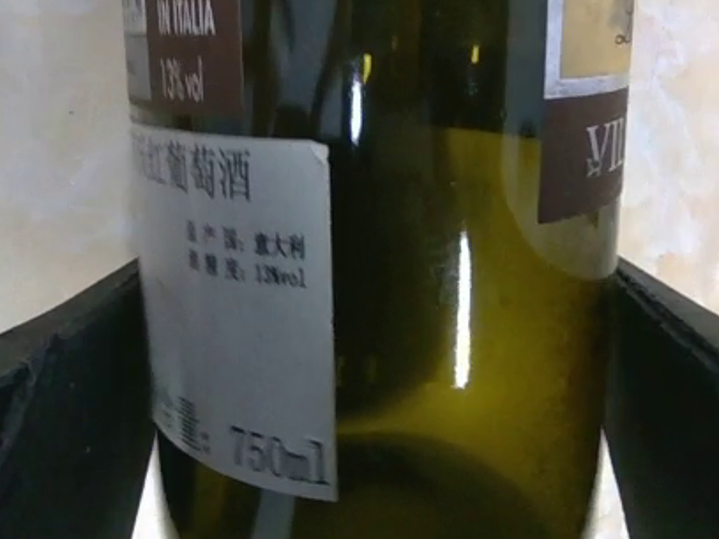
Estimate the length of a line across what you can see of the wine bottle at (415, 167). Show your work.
Actual size ≈ 6.7 cm
Edge pixels: (135, 167), (622, 167)
Size in pixels = 622 - 135 = 487 px
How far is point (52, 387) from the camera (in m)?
0.091
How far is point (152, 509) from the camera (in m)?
0.164
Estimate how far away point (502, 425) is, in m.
0.098
